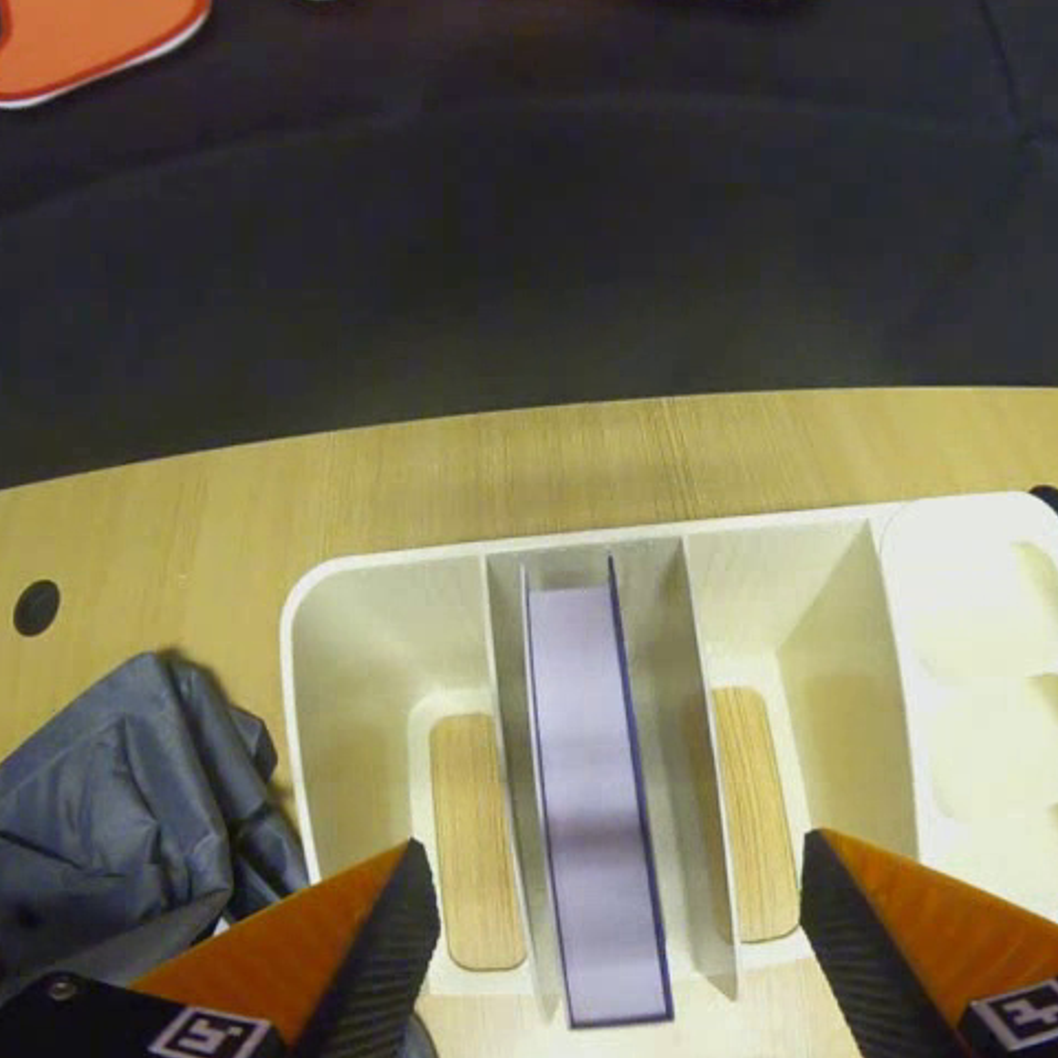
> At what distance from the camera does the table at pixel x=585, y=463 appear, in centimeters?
roughly 52.5 cm
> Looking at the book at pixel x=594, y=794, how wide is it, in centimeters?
roughly 3.1 cm
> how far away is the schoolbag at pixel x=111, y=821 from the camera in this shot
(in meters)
roughly 0.339 m
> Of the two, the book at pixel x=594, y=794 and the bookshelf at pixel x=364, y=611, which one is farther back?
the bookshelf
